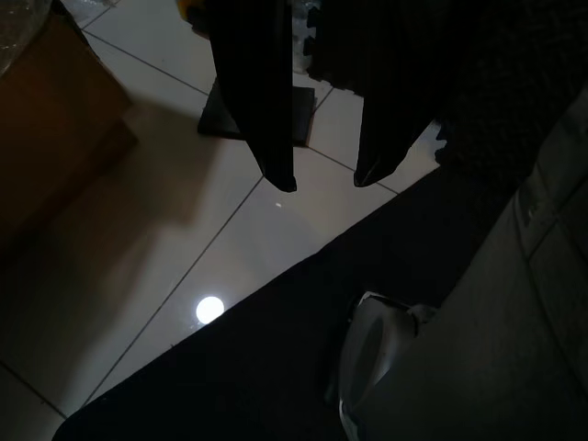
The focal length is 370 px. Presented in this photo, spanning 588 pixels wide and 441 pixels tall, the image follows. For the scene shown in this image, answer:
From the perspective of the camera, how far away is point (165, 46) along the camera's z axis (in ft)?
2.61

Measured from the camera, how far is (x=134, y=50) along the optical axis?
797mm

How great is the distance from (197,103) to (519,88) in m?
0.58

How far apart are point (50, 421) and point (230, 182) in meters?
0.45

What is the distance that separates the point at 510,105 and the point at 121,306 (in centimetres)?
67.5

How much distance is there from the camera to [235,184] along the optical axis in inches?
26.00

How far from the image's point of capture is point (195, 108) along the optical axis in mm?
748

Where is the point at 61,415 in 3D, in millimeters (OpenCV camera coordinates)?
(-330, 271, 509)

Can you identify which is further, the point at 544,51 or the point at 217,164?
the point at 217,164

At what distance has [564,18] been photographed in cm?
44.0

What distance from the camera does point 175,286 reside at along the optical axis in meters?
0.58

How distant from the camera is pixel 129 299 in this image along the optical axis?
0.58m

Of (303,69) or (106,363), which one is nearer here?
(106,363)

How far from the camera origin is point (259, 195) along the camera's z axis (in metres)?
0.65

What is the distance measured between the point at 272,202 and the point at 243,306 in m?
0.19

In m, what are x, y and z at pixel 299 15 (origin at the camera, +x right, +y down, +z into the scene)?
(0.010, -0.421, 0.725)

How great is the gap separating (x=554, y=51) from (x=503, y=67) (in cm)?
5.9

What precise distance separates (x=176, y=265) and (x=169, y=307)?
0.07m

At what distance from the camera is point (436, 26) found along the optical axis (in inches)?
2.39

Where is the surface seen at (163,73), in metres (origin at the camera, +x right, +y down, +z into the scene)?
(-0.281, -0.324, 0.776)

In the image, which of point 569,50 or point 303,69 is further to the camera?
point 303,69
